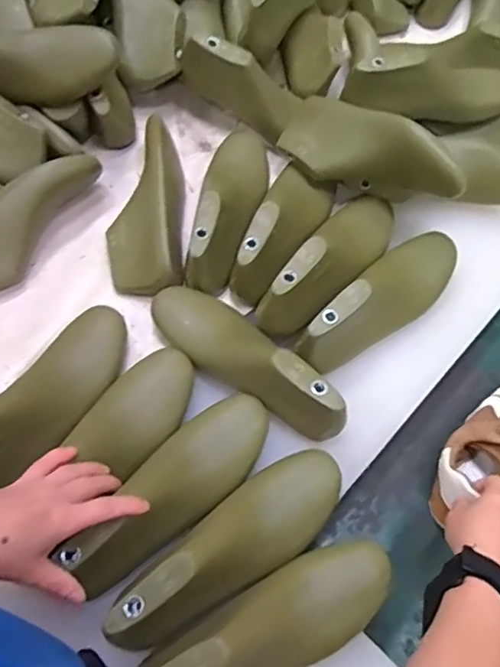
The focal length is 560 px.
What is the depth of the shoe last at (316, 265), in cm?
67.5
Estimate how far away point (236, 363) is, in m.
0.569
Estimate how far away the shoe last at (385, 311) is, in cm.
64.6
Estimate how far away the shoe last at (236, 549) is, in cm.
51.9
